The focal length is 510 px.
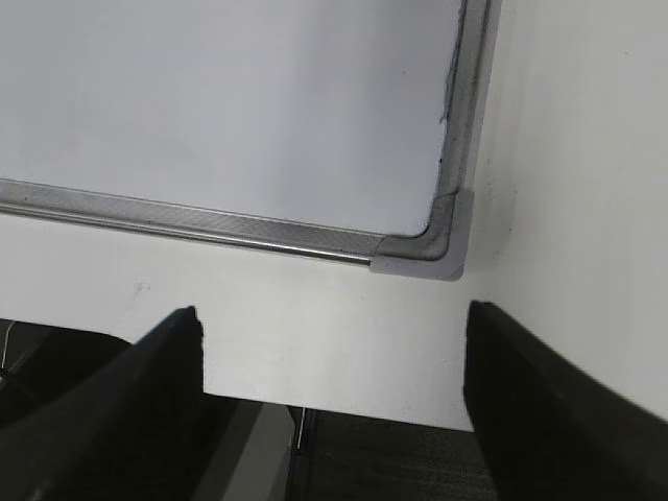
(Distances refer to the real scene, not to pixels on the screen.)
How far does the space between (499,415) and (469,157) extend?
0.177 m

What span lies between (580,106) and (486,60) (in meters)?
0.055

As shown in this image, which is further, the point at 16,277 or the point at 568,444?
the point at 16,277

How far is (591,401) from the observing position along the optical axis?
0.080 meters

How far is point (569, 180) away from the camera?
0.266 metres

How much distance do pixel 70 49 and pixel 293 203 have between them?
13.8cm

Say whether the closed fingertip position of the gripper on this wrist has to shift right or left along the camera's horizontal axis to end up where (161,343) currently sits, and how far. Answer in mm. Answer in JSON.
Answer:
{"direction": "left", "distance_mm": 32}

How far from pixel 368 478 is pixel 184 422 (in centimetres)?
102.6

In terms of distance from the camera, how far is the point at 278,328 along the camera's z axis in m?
0.270

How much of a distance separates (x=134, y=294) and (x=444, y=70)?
197mm

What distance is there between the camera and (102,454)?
2.79 inches

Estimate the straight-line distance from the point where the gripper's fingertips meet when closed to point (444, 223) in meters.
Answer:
0.148

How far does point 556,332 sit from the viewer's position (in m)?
0.268

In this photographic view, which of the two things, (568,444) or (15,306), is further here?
(15,306)

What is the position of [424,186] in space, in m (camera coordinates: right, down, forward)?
(0.045, -0.023, 0.260)

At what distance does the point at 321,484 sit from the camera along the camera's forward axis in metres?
1.023

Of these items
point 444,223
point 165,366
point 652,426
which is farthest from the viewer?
point 444,223

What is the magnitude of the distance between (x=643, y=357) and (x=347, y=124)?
7.67 inches

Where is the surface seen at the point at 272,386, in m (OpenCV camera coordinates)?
(-0.034, 0.082, 0.271)

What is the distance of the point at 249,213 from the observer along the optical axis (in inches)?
10.36

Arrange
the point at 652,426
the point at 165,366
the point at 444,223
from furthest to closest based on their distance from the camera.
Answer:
1. the point at 444,223
2. the point at 165,366
3. the point at 652,426

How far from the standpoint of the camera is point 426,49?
0.845 feet

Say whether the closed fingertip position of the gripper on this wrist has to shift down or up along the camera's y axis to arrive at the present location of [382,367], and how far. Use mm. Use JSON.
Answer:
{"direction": "down", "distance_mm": 46}

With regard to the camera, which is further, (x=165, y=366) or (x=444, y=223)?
(x=444, y=223)

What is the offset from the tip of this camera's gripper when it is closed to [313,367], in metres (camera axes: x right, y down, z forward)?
(-0.011, 0.047, 0.150)

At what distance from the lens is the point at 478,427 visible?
0.112 m

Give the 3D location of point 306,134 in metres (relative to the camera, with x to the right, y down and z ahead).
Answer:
(-0.015, -0.050, 0.263)
